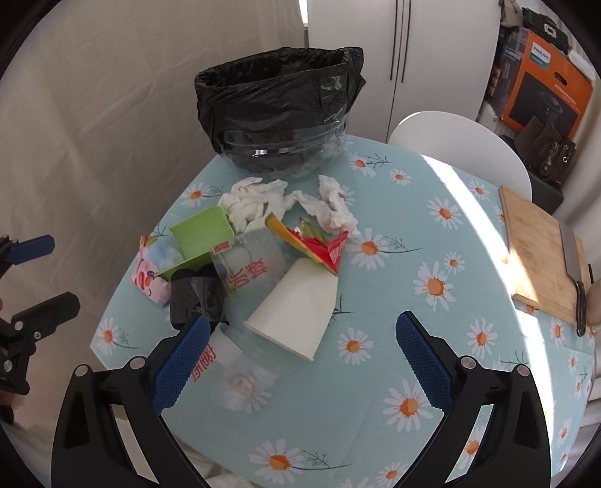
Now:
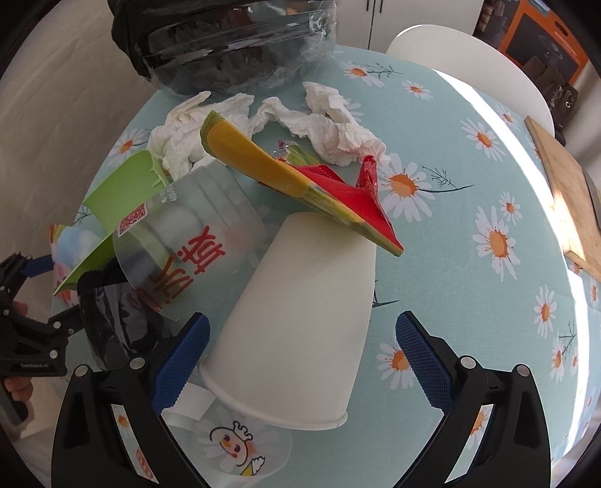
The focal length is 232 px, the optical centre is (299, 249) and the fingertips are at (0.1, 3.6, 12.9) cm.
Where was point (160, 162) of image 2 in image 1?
[227, 216]
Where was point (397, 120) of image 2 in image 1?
[377, 204]
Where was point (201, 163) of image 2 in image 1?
[256, 224]
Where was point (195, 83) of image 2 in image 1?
[250, 165]
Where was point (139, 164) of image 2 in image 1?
[213, 214]
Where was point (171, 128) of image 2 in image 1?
[236, 197]
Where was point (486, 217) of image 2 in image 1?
[428, 269]
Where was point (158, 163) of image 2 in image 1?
[226, 216]
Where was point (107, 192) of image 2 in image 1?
[190, 226]
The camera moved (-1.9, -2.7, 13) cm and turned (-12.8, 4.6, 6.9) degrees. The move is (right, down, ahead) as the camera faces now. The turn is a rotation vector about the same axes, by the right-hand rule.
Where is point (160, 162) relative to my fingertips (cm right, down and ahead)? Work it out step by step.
Match in image 1: (227, 216)
Lens distortion: too large to triangulate
Estimated depth ≈ 15.4 cm
Right of the camera ≈ -11.4 cm
Down from the camera ≈ -7.1 cm
From the fingertips = (right, down, depth) - fingertips = (-11.4, -7.1, 15.4) - (0.1, 3.6, 12.9) = (-11.5, -10.7, 2.5) cm
Between the fingers? no
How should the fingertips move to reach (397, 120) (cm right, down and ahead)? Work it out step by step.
Match in image 1: (377, 204)
Lens distortion: too large to triangulate
Estimated depth ≈ 18.8 cm
Right of the camera ≈ 9.7 cm
Down from the camera ≈ -12.8 cm
From the fingertips = (right, down, depth) - fingertips = (9.7, -12.8, 18.8) - (0.1, 3.6, 12.9) = (9.6, -16.4, 5.9) cm
Between the fingers? no
